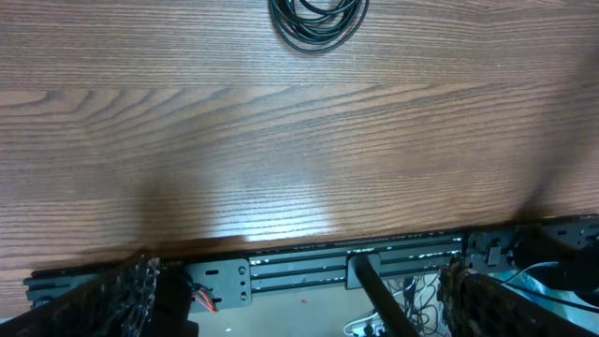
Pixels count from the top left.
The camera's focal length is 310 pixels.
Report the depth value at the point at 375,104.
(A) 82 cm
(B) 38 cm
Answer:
(B)
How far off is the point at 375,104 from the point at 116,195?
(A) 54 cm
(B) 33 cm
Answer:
(B)
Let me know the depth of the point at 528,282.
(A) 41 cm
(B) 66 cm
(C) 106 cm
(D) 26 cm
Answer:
(A)
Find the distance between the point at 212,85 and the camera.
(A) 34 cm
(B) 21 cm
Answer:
(A)
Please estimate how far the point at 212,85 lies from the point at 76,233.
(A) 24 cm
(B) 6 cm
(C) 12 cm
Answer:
(A)
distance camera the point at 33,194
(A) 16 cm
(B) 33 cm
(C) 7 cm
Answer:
(B)
